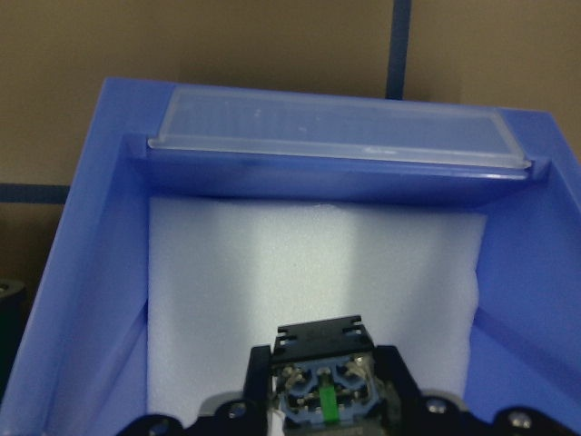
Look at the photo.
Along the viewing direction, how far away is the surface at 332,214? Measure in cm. 21.1 centimeters
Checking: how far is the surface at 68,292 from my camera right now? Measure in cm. 12.0 centimeters
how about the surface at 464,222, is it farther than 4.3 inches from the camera yep
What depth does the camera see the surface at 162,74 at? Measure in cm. 21.9 centimeters
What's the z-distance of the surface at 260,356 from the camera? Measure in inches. 5.8 inches
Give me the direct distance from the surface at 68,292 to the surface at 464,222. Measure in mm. 184 millimeters
